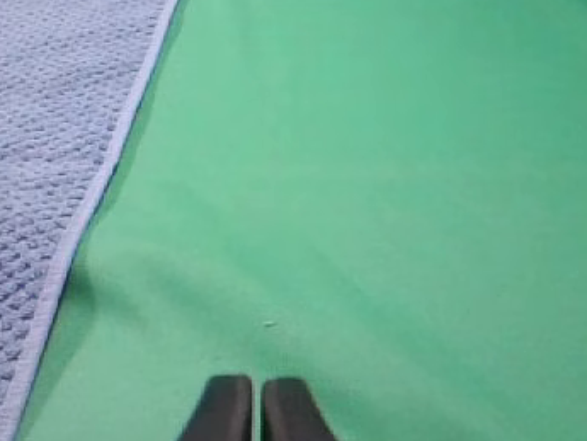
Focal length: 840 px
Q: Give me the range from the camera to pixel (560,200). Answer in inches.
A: 14.7 in.
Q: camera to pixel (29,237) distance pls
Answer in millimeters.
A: 349 mm.
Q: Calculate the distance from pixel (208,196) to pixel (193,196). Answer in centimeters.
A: 0.7 cm.
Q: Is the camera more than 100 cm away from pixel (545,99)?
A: No.
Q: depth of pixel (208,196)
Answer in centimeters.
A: 37.6 cm.
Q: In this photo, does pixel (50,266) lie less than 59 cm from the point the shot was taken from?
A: Yes.
